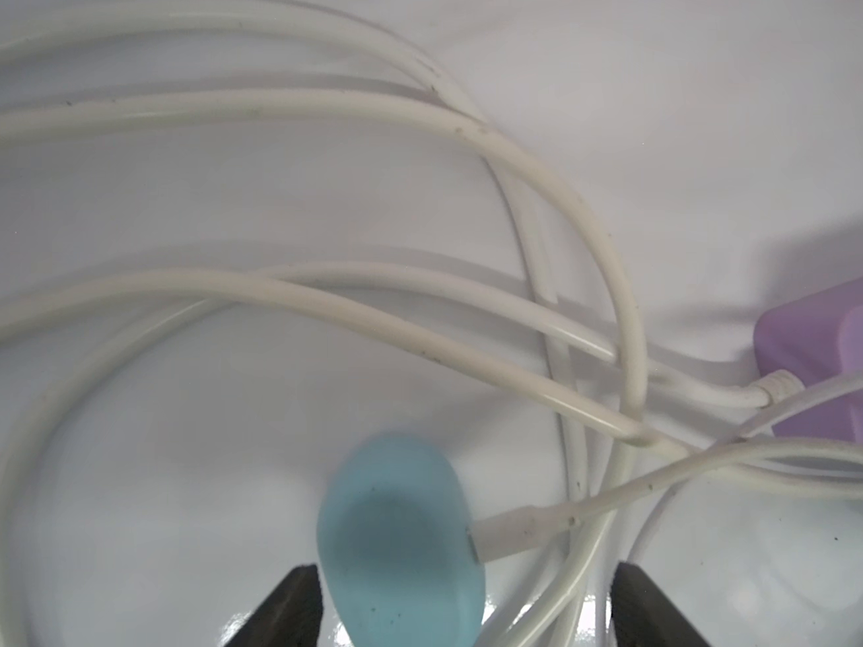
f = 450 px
* **remaining stroke from the gripper tips to the pale blue oval headset case at (403, 558) (inches):** 0.5
* **the pale blue oval headset case at (403, 558) left/right of gripper:** left
